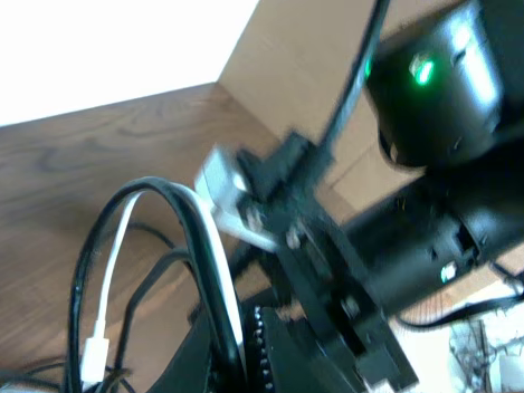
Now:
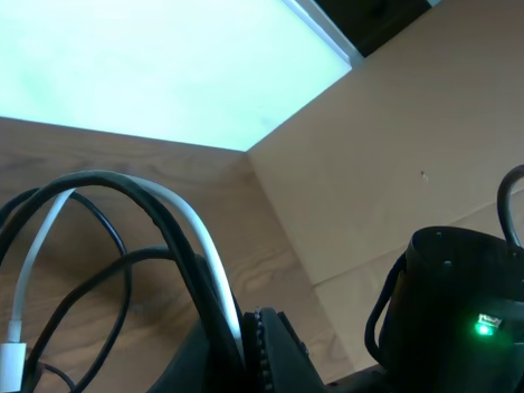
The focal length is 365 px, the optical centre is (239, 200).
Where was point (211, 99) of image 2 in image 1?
[151, 36]
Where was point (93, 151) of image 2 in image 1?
[54, 137]
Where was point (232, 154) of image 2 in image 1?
[203, 88]
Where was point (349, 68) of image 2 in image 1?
out of view
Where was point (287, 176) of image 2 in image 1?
[266, 87]
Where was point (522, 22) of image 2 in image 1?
out of view
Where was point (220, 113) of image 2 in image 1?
[168, 48]
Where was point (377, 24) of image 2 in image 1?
out of view
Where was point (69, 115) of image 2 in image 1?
[12, 110]
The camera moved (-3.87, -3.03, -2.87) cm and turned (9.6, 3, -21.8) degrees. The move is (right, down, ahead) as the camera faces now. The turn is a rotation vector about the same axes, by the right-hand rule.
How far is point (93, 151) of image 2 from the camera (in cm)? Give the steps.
Match in image 1: (54, 137)
Lens distortion: small
With the camera's turn undone = (54, 137) rotated by (-9.6, -3, 21.8) degrees = (61, 129)
Shift in x = 61 - 93 = -32 px
Pixels from centre = 61 - 239 = -178 px
Depth = (focal length · move right - pixels from centre · move ahead) / shift = (365 · (-3.87) - (-178) · (-2.87)) / (-32) = (-1412.55 - 510.86) / (-32) = -1923.41 / (-32) = 60.1 cm
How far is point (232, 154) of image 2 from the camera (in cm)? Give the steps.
Match in image 1: (203, 88)
Lens distortion: small
With the camera's turn undone = (203, 88) rotated by (-9.6, -3, 21.8) degrees = (217, 142)
Shift in x = 217 - 232 = -15 px
Pixels from centre = 217 - 239 = -22 px
Depth = (focal length · move right - pixels from centre · move ahead) / shift = (365 · (-3.87) - (-22) · (-2.87)) / (-15) = (-1412.55 - 63.14) / (-15) = -1475.69 / (-15) = 98.4 cm
